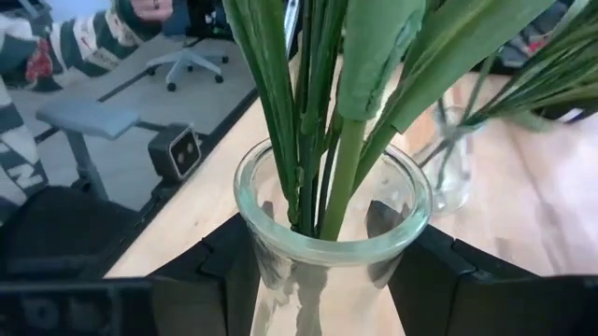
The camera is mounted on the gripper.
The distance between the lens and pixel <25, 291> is 0.035 metres.
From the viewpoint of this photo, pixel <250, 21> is 0.062 metres away.
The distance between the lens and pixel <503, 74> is 0.546 metres.
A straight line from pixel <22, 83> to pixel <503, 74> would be 0.953 metres long.
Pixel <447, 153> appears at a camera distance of 0.273 metres.
